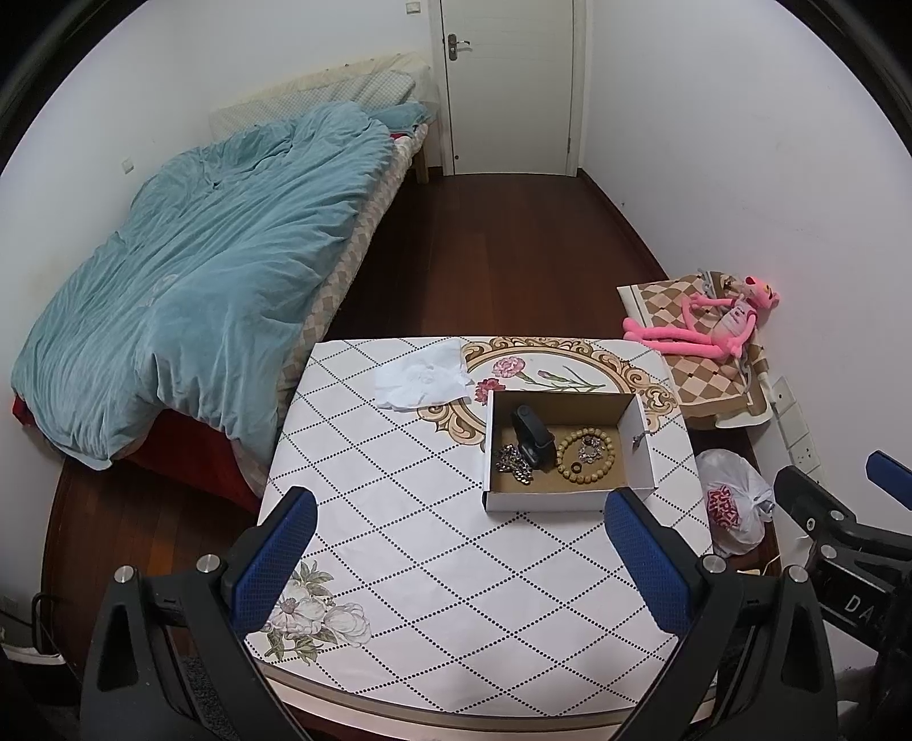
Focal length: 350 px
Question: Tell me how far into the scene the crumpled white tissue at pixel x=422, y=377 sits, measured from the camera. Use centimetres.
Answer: about 47.8 cm

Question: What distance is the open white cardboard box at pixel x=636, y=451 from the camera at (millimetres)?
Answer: about 358 mm

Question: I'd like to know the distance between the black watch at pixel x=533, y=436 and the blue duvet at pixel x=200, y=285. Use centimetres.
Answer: about 51.3 cm

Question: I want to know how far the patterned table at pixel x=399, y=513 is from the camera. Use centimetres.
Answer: about 37.5 cm

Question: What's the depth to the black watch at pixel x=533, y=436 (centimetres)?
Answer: about 37.1 cm

